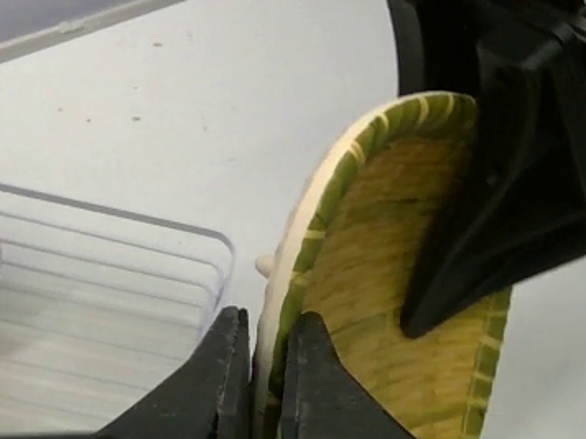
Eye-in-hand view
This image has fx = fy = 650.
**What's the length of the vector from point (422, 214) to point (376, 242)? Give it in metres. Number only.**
0.023

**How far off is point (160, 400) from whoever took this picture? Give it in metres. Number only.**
0.087

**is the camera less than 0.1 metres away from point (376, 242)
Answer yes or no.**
no

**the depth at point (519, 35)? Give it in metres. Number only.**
0.174

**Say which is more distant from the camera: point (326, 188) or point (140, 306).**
point (140, 306)

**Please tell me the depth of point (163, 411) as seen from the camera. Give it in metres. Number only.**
0.082

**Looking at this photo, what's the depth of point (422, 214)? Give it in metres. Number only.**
0.216

